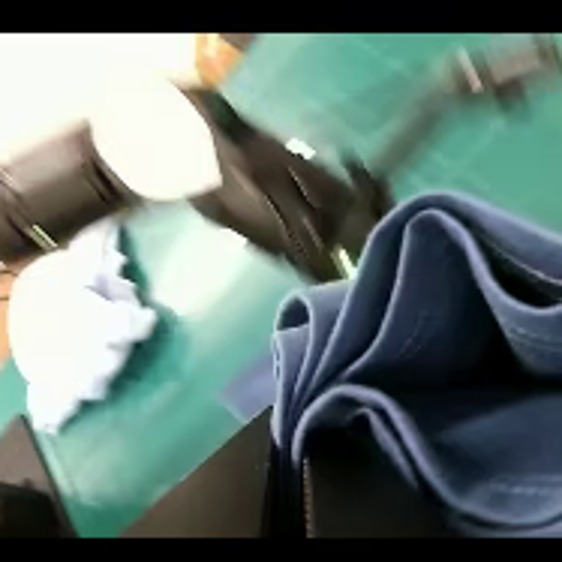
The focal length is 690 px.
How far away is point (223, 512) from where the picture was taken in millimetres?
109

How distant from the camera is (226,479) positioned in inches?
4.78

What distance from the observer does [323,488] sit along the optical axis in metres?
0.122

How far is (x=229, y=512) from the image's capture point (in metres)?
0.110

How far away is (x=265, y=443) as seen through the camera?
0.460 feet
